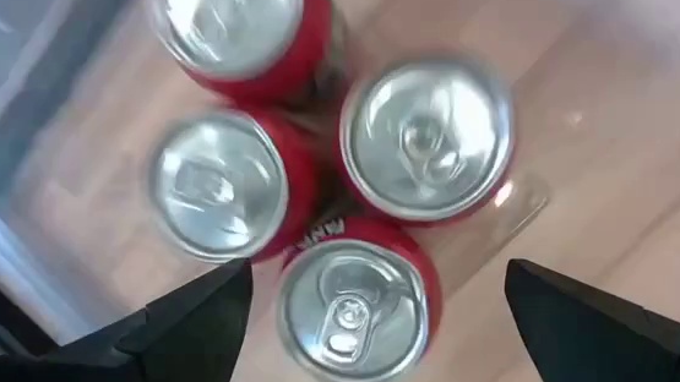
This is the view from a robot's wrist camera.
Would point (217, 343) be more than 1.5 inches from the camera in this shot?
Yes
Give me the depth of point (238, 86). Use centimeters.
14.1 centimeters from the camera.
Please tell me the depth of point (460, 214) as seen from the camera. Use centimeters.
Estimated at 13.4 centimeters.
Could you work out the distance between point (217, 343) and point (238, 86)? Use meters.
Just about 0.091 meters.
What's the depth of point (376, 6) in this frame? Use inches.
Around 9.6 inches.
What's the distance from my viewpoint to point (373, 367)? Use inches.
Estimated at 5.3 inches.
